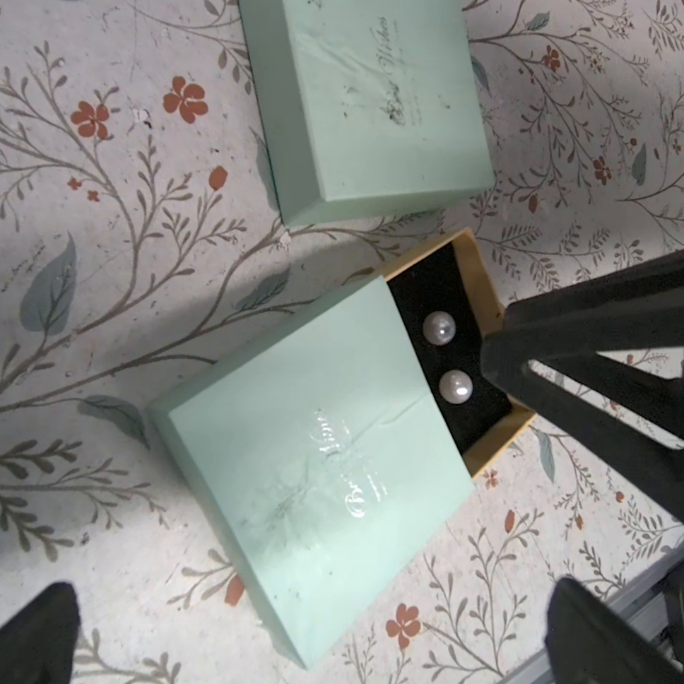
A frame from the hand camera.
Operator: Am I, at my fingertips, closer than 0.04m to the mint-green jewelry box at [307, 437]? (Y/N)
Robot: N.
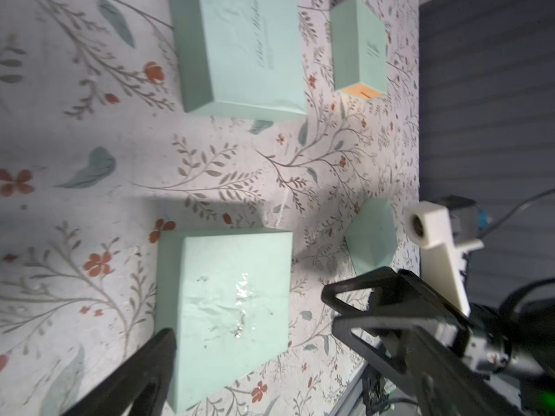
Operator: Am I, at my fingertips, closer than 0.07m to the mint-green cardboard jewelry box at [235, 35]? (Y/N)
Robot: N.
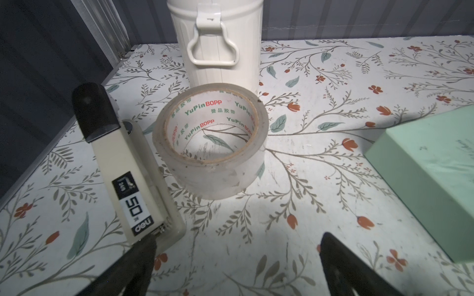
Operator: Am I, at my fingertips, closer than 0.06m to the mint-green cardboard jewelry box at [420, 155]? (Y/N)
Robot: N.
